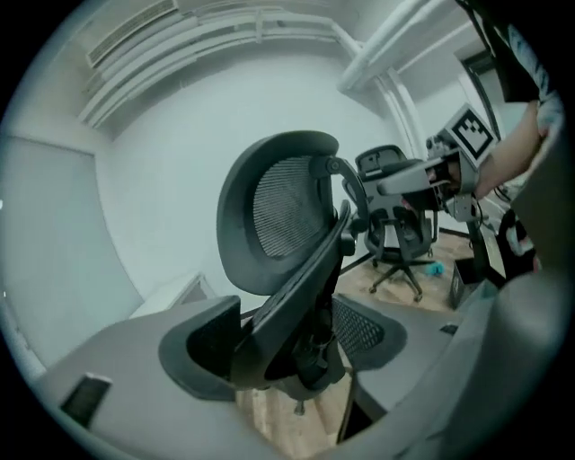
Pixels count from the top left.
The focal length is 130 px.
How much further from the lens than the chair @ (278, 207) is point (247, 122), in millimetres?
about 837 mm
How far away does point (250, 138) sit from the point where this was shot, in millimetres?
about 1033 mm
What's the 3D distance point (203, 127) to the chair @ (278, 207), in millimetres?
about 1396 mm
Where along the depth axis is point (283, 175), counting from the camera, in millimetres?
about 162 mm
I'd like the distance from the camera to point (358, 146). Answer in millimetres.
about 1214 mm
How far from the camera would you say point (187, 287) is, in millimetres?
about 885 mm
